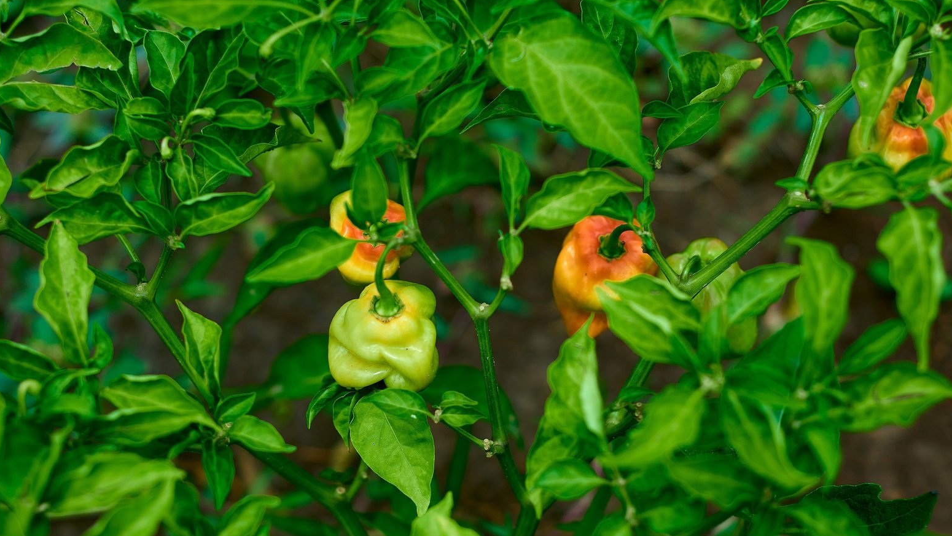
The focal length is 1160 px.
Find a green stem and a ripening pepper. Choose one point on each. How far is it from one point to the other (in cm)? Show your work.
Green stem: at (497, 407), depth ~ 49.2 cm
Ripening pepper: at (715, 289), depth ~ 51.8 cm
Gap across the image ~ 11.1 cm
Depth gap = 51.8 - 49.2 = 2.6 cm
Distance = sqrt(gap across the image**2 + depth gap**2) = sqrt(11.1**2 + 2.6**2) = 11.4 cm
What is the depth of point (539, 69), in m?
0.426
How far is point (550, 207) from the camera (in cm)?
45.2
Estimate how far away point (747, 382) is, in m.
0.402
